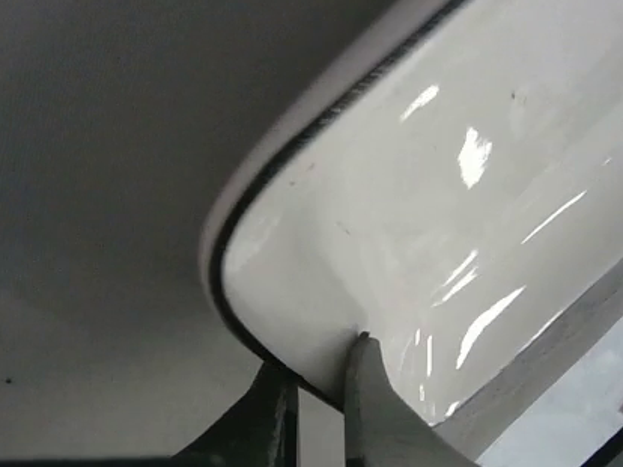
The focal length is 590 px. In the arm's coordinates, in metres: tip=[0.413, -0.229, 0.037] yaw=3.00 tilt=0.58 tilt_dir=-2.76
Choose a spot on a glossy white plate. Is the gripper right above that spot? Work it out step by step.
Glossy white plate: at (474, 184)
Where the gripper would land: (284, 303)
Gap right in the image ≈ 0.055 m
Gap up in the image ≈ 0.028 m
Image right, in the arm's axes = (cos(yaw), sin(yaw)) = (cos(3.00), sin(3.00)) = (-0.990, 0.141)
Image up, in the arm's axes = (-sin(yaw), cos(yaw)) = (-0.141, -0.990)
Move = gap right · image right + gap up · image up = 0.055 · (-0.990, 0.141) + 0.028 · (-0.141, -0.990) = (-0.058, -0.020) m
New position = tip + move = (0.413, -0.229) + (-0.058, -0.020) = (0.355, -0.249) m
Length of the move = √((-0.058)² + (-0.020)²) = 0.061 m
Lined up (within 0.02 m)? 0.061 ≥ 0.02, so no
